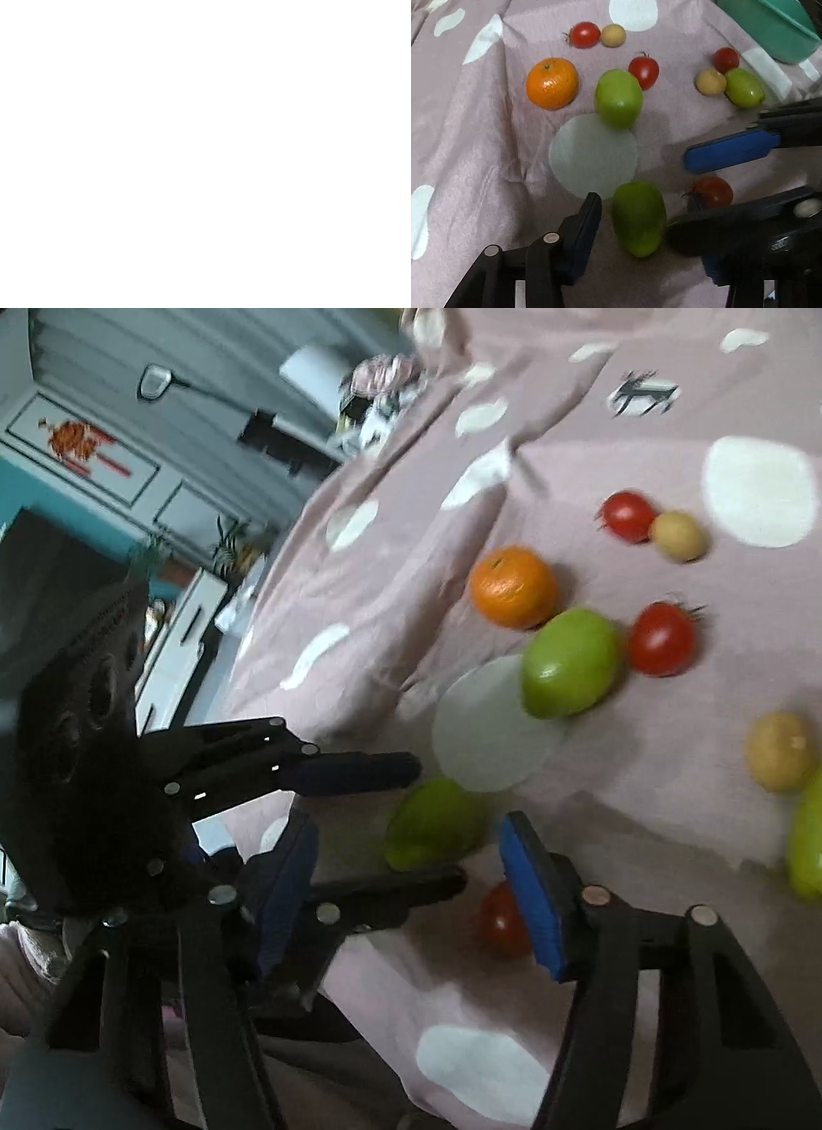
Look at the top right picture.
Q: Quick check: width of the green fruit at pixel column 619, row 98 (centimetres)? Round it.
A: 4 centimetres
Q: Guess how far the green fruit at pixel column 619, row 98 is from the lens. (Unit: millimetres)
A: 145 millimetres
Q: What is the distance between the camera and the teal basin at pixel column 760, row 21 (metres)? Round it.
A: 0.21 metres
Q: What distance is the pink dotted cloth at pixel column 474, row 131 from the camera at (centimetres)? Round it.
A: 12 centimetres
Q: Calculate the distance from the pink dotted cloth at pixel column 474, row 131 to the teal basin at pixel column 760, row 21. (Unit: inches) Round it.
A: 13 inches
